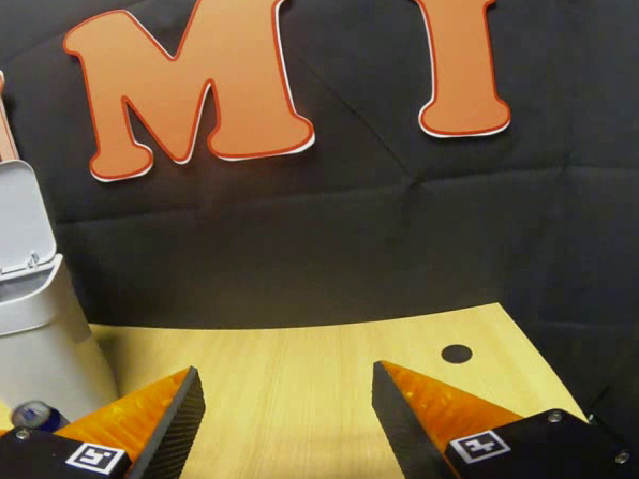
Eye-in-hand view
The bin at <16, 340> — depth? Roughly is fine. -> The estimated depth of the bin at <16, 340> from the camera is 30 centimetres.
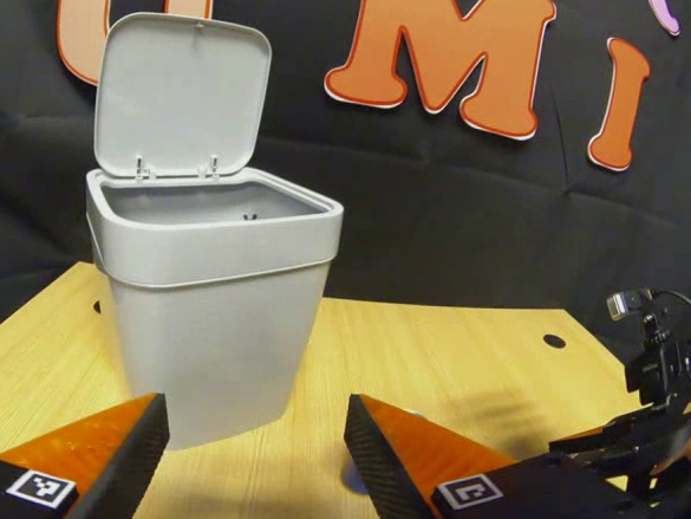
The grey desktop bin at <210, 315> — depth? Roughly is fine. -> The estimated depth of the grey desktop bin at <210, 315> from the camera is 28 centimetres.
